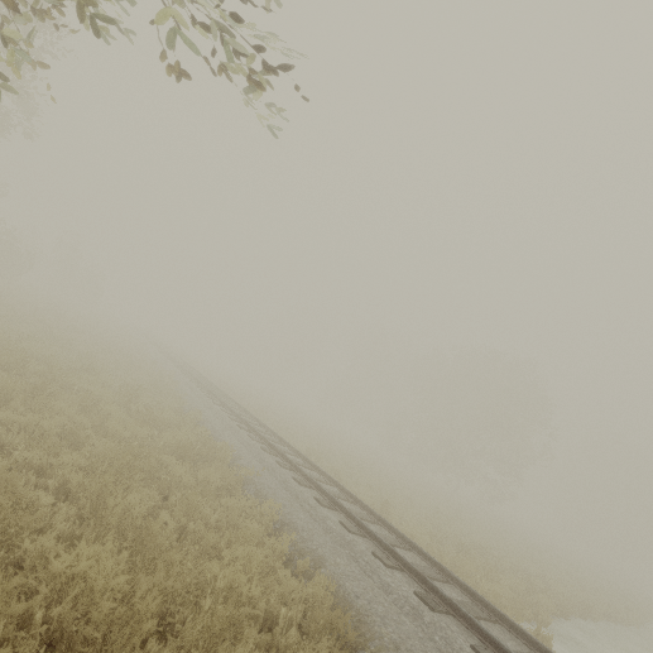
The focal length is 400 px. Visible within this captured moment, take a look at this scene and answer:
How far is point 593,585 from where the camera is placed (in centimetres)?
2220

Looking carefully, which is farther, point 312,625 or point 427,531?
point 427,531

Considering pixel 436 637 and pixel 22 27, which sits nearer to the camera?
pixel 436 637

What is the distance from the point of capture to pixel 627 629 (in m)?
18.1

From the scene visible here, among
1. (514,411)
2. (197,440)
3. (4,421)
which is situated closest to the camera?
(4,421)

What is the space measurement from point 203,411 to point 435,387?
35.0 metres

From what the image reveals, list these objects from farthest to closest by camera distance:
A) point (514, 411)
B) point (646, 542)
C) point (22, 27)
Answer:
1. point (646, 542)
2. point (514, 411)
3. point (22, 27)

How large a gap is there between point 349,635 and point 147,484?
13.8 feet

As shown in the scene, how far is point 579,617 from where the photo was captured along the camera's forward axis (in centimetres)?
1524

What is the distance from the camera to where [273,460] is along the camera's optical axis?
40.0ft

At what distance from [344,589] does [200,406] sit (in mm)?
11755

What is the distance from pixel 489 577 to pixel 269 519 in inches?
327

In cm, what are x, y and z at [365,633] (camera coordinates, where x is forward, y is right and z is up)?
(537, 54, -421)

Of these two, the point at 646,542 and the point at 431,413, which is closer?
the point at 431,413

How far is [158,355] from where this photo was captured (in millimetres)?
29545

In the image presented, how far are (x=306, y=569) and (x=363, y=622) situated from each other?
4.51 ft
